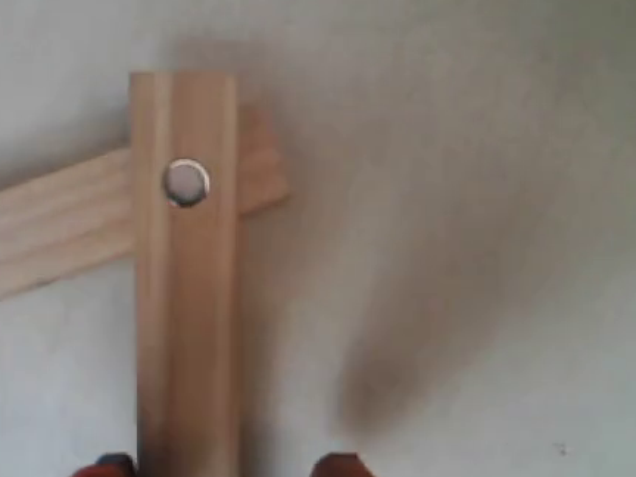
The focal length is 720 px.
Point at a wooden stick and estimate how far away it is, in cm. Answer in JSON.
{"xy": [184, 114], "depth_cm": 10.6}
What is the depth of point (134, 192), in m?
0.108
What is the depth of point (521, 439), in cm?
14.0
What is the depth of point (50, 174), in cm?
11.8
